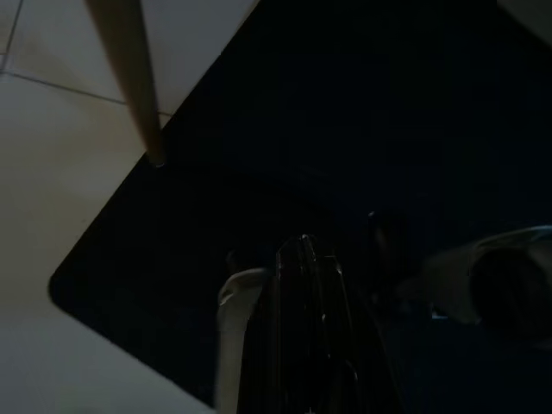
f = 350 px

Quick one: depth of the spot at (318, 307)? roughly 7.4cm
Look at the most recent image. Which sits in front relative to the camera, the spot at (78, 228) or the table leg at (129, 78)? the table leg at (129, 78)
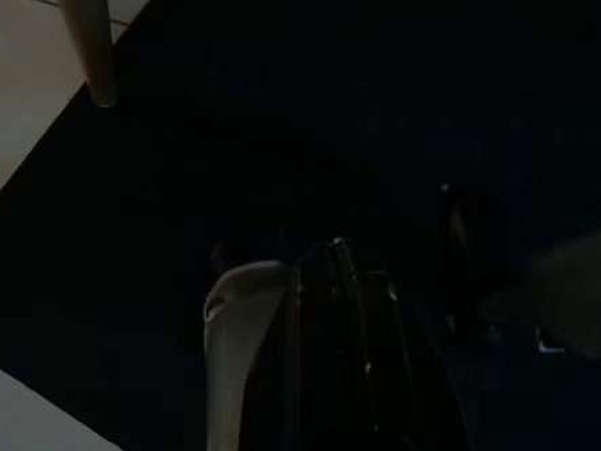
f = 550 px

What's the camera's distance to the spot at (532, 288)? roughly 49.2cm
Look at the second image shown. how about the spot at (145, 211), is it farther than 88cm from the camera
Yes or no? no
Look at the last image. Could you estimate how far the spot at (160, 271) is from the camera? roughly 61.8cm
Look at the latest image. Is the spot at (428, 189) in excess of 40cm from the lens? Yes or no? yes
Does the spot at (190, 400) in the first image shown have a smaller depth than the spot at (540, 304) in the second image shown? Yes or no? no
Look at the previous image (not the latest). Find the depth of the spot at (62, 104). roughly 62.2cm
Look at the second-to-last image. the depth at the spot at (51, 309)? roughly 60.0cm
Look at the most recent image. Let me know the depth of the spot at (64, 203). roughly 60.5cm
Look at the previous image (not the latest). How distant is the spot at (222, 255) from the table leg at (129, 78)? roughly 35.3cm
